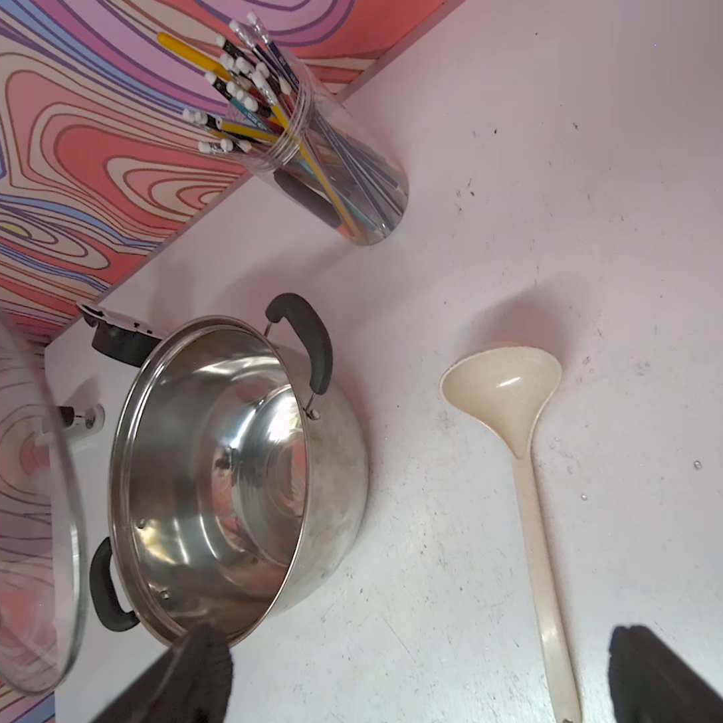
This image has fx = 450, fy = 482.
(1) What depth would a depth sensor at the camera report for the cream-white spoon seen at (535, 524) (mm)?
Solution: 351 mm.
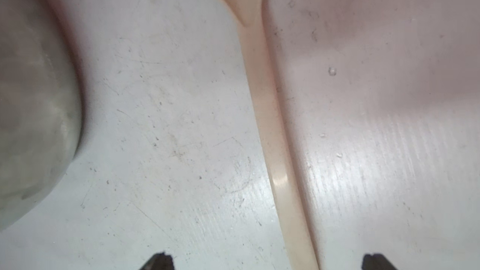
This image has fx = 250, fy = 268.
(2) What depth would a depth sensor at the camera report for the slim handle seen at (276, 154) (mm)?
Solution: 170 mm.
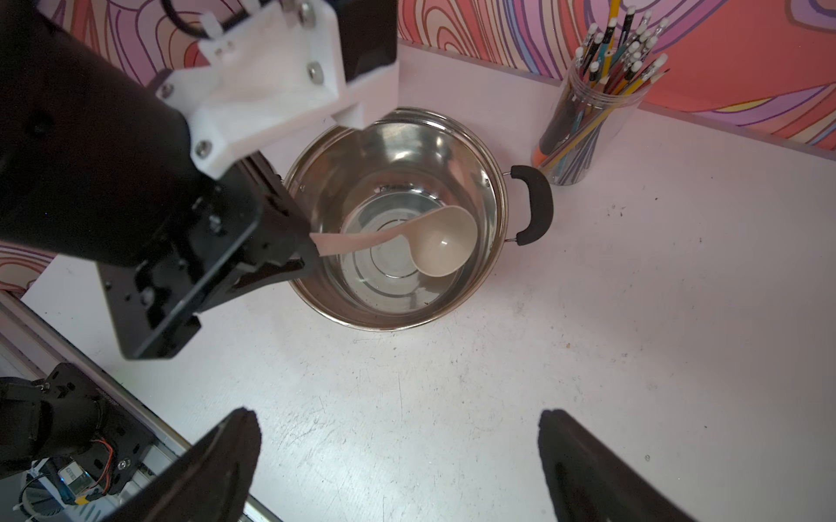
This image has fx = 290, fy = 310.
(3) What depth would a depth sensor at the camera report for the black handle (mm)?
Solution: 305 mm.
